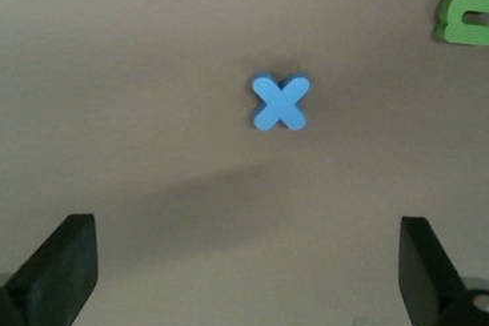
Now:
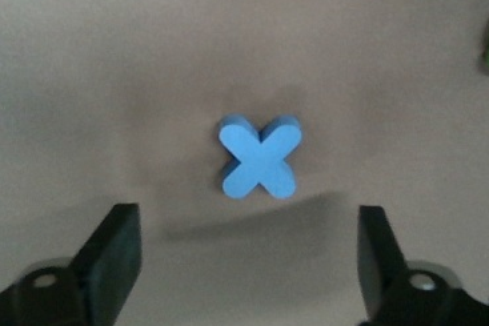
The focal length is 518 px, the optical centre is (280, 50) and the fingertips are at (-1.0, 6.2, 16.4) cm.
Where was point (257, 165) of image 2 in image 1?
[278, 106]
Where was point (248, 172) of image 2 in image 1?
[272, 111]
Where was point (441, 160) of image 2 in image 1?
[407, 103]
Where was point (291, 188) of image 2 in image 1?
[302, 123]
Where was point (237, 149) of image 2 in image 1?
[265, 95]
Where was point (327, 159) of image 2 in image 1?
[327, 102]
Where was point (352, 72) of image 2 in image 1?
[344, 41]
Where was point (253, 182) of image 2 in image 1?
[276, 119]
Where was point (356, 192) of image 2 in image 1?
[347, 127]
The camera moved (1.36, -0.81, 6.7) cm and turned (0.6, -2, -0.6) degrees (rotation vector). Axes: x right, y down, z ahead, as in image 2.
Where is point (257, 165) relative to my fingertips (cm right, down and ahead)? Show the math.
Match in image 1: (278, 106)
Lens distortion: small
With the camera's turn undone = (278, 106) rotated by (-0.6, 2, 0.6) degrees = (295, 112)
Disparity in y = 112 - 165 = -53 px
Pixels from centre = 112 - 50 = 62 px
Depth = (focal length * move down - pixels from centre * move ahead) / disparity = (518 * (-0.81) - 62 * 6.7) / (-53) = (-419.58 - 415.4) / (-53) = -834.98 / (-53) = 15.8 cm
Right of the camera = (x - centre x) * depth / focal length = (257 - 280) * 15.8 / 518 = -0.7 cm
Down from the camera = (y - centre y) * depth / focal length = (165 - 50) * 15.8 / 518 = 3.5 cm
From the fingertips = (right, down, depth) - fingertips = (-0.7, 3.5, 15.8) - (-1.0, 6.2, 16.4) = (0.3, -2.7, -0.6) cm
If I closed now, would that point be between the fingertips? no
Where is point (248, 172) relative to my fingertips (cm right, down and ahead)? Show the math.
Match in image 1: (272, 111)
Lens distortion: small
With the camera's turn undone = (272, 111) rotated by (-0.6, 2, 0.6) degrees = (289, 117)
Disparity in y = 117 - 172 = -55 px
Pixels from centre = 117 - 50 = 67 px
Depth = (focal length * move down - pixels from centre * move ahead) / disparity = (518 * (-0.81) - 67 * 6.7) / (-55) = (-419.58 - 448.9) / (-55) = -868.48 / (-55) = 15.8 cm
Right of the camera = (x - centre x) * depth / focal length = (248 - 280) * 15.8 / 518 = -1.0 cm
Down from the camera = (y - centre y) * depth / focal length = (172 - 50) * 15.8 / 518 = 3.7 cm
From the fingertips = (right, down, depth) - fingertips = (-1.0, 3.7, 15.8) - (-1.0, 6.2, 16.4) = (0.0, -2.5, -0.6) cm
If I closed now, would that point be between the fingertips? no
